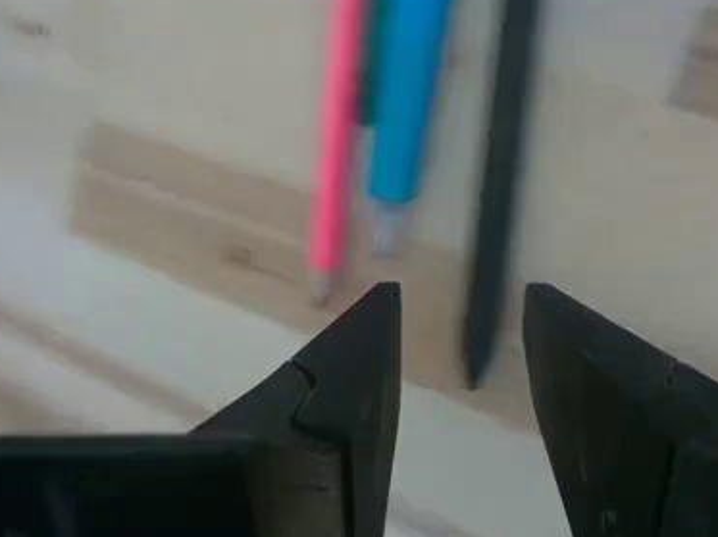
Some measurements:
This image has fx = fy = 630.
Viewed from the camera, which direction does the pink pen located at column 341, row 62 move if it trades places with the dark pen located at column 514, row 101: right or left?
right
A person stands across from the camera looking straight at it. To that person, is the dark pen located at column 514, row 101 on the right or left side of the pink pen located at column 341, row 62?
left
